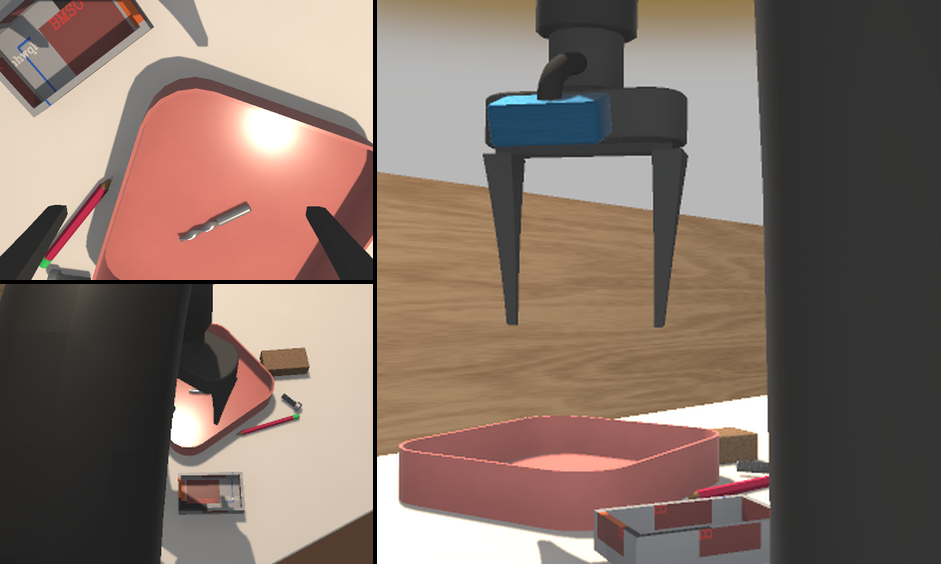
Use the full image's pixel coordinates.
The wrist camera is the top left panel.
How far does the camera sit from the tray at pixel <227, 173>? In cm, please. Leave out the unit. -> 25.8
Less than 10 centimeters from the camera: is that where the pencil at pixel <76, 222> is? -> no
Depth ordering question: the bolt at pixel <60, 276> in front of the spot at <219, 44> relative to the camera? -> no
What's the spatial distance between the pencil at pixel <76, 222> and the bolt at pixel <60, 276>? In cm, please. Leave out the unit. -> 6.3
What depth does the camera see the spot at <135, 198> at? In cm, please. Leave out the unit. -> 26.8
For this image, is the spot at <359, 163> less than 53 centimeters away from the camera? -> yes
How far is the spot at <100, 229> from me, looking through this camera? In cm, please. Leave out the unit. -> 28.3
